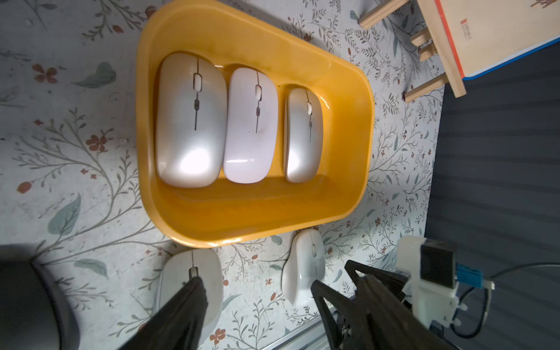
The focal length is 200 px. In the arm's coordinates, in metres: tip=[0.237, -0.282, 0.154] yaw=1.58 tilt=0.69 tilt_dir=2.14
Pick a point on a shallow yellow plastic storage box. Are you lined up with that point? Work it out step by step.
Shallow yellow plastic storage box: at (224, 213)
Going straight down, the gripper lands at: (223, 231)
Offset right in the image ≈ 0.011 m
Offset up in the image ≈ 0.005 m
Image right, in the arm's axes = (cos(yaw), sin(yaw)) = (cos(1.58), sin(1.58)) = (-0.009, 1.000)
Image up, in the arm's axes = (-sin(yaw), cos(yaw)) = (-1.000, -0.009)
Move = offset right × image right + offset up × image up = 0.011 × (-0.009, 1.000) + 0.005 × (-1.000, -0.009) = (-0.005, 0.011) m
Target = tip + move = (0.237, -0.282) + (-0.005, 0.011) = (0.232, -0.271) m
Length of the move = √((-0.005)² + 0.011²) = 0.012 m
Lined up (within 0.02 m)? 0.012 < 0.02, so yes
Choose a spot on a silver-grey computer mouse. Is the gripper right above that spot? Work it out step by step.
Silver-grey computer mouse: at (191, 122)
Going straight down, the gripper lands at: (223, 231)
Offset right in the image ≈ -0.015 m
Offset up in the image ≈ 0.083 m
Image right, in the arm's axes = (cos(yaw), sin(yaw)) = (cos(1.58), sin(1.58)) = (-0.009, 1.000)
Image up, in the arm's axes = (-sin(yaw), cos(yaw)) = (-1.000, -0.009)
Move = offset right × image right + offset up × image up = -0.015 × (-0.009, 1.000) + 0.083 × (-1.000, -0.009) = (-0.083, -0.016) m
Target = tip + move = (0.237, -0.282) + (-0.083, -0.016) = (0.154, -0.298) m
Length of the move = √((-0.083)² + (-0.016)²) = 0.085 m
Lined up (within 0.02 m)? 0.085 ≥ 0.02, so no
